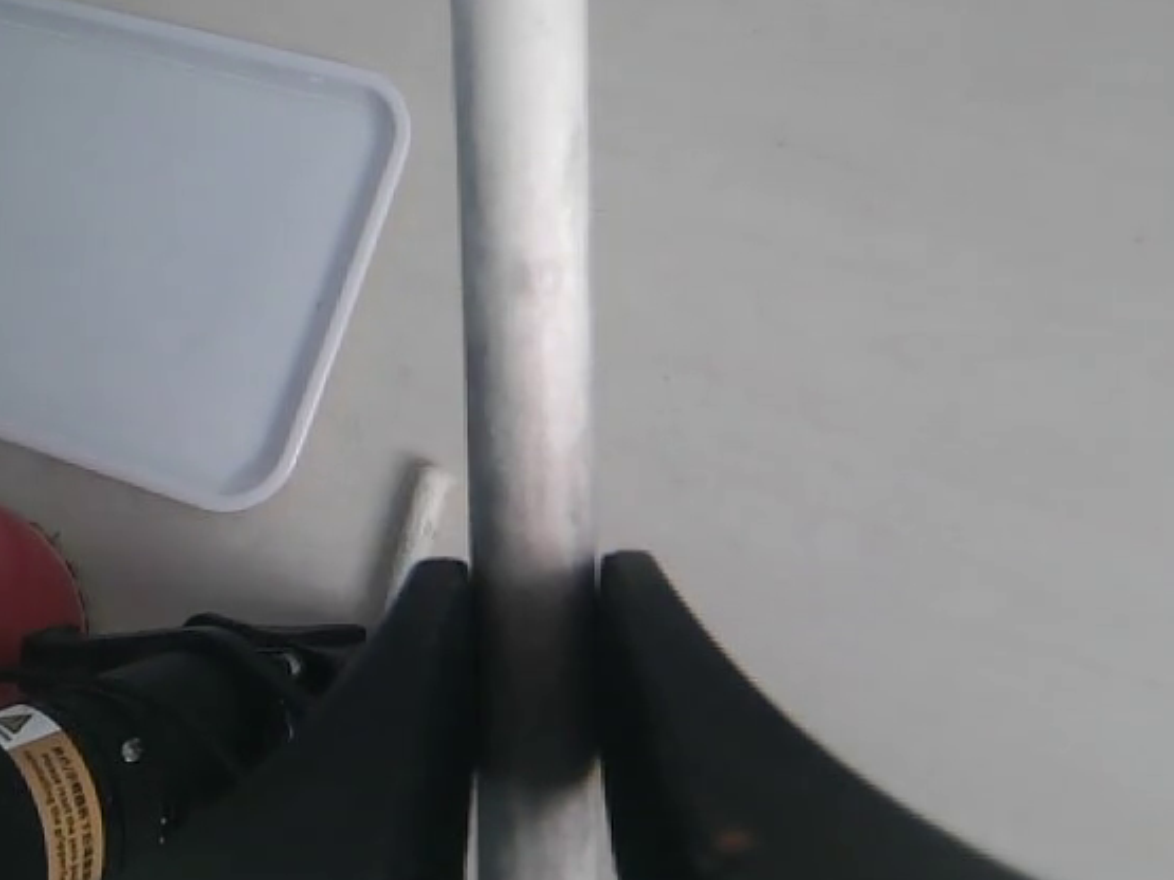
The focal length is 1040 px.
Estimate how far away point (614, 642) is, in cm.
9.7
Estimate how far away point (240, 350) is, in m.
0.445
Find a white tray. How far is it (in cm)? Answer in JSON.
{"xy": [113, 216], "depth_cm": 47.2}
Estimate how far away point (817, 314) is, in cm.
40.0
